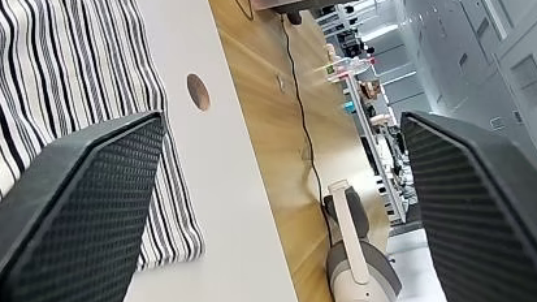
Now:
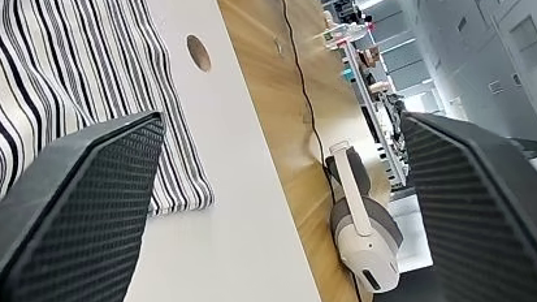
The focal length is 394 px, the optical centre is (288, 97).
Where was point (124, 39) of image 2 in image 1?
[122, 82]
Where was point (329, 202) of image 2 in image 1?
[326, 244]
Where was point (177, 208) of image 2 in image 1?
[164, 262]
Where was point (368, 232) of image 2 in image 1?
[365, 279]
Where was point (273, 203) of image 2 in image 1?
[267, 250]
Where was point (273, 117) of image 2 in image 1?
[271, 156]
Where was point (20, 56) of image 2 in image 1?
[10, 105]
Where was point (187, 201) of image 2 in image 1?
[176, 252]
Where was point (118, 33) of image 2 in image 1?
[117, 75]
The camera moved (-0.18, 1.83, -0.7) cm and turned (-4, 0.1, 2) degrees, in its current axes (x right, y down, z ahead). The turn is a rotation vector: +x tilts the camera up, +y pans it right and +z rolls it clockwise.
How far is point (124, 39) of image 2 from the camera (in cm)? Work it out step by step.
In image 1: (122, 82)
Lens distortion: small
Without the rotation = (122, 82) rotated by (4, -0.1, -2) degrees = (120, 60)
Shift in y = 60 - 39 = 21 px
Pixels from centre = 60 - 97 = -37 px
Depth = (focal length * move down - pixels from centre * move ahead) / shift = (394 * 1.83 - (-37) * (-0.7)) / 21 = (721.02 - 25.9) / 21 = 695.12 / 21 = 33.1 cm
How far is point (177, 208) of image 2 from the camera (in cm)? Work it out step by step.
In image 1: (164, 262)
Lens distortion: small
Without the rotation = (164, 262) rotated by (4, -0.1, -2) degrees = (172, 235)
Shift in y = 235 - 208 = 27 px
Pixels from centre = 235 - 97 = 138 px
Depth = (focal length * move down - pixels from centre * move ahead) / shift = (394 * 1.83 - 138 * (-0.7)) / 27 = (721.02 - (-96.6)) / 27 = 817.62 / 27 = 30.3 cm
